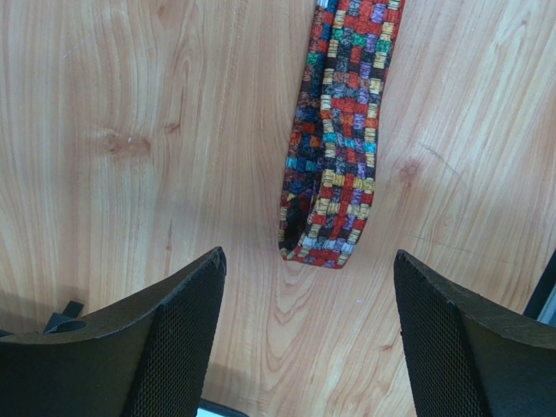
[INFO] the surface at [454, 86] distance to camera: 20.8 centimetres
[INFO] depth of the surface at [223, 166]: 22.9 centimetres
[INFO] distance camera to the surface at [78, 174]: 23.5 centimetres
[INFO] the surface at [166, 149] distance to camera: 22.7 centimetres
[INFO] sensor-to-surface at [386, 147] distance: 22.1 centimetres
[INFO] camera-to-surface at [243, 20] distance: 20.2 centimetres
